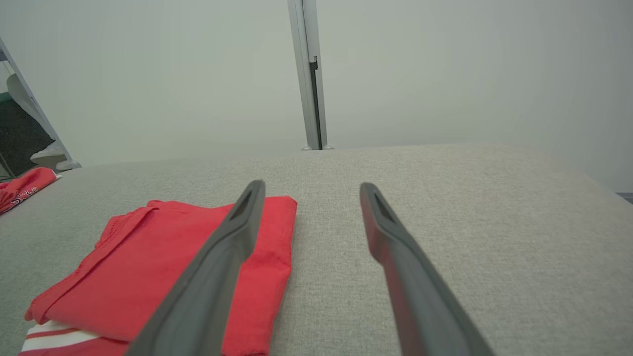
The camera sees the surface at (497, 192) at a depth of 0.29m.
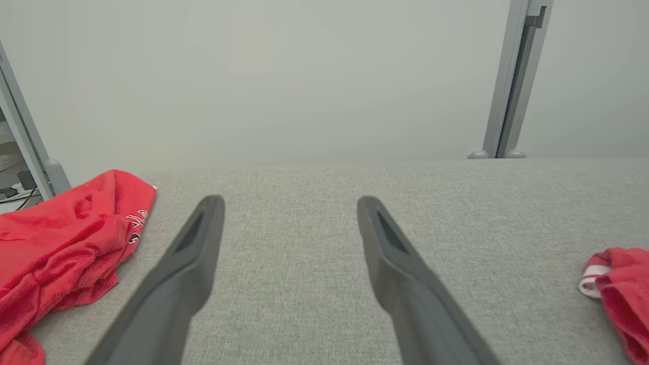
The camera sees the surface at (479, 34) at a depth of 0.60m.
